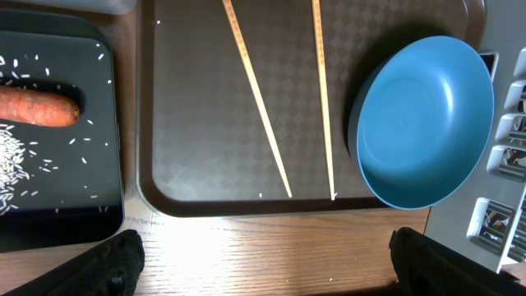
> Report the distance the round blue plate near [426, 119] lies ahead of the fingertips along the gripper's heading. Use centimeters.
Around 27.0 cm forward.
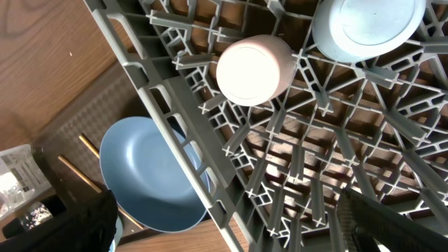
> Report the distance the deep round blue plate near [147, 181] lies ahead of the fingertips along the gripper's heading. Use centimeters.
Around 26.6 cm forward.
